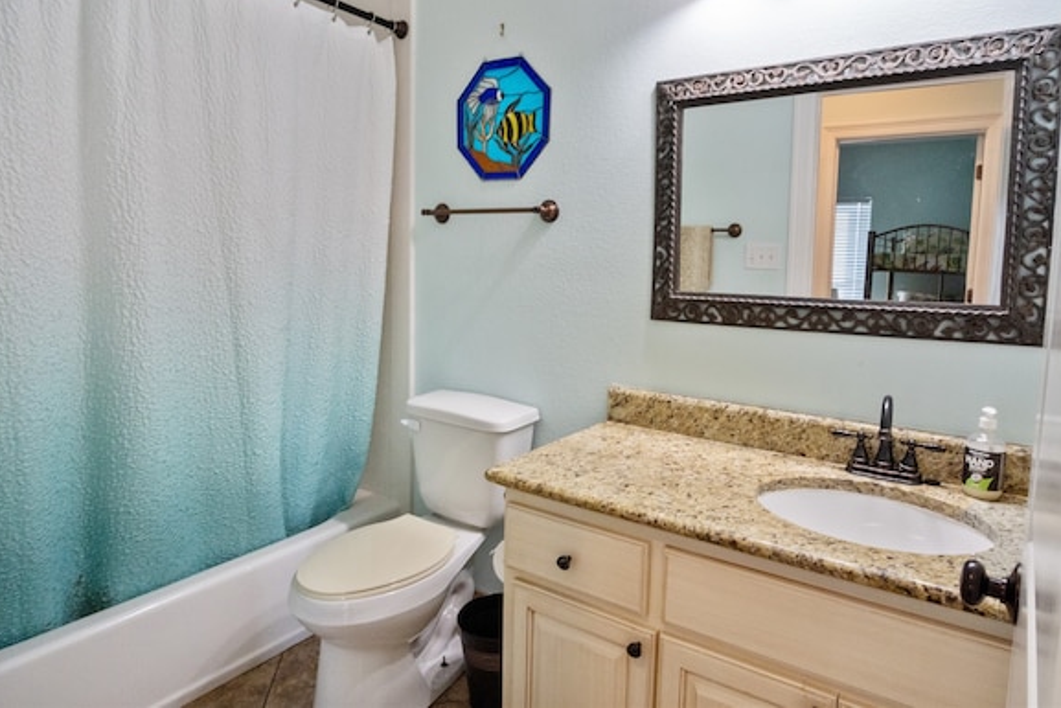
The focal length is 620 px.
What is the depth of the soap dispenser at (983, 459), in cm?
124.0
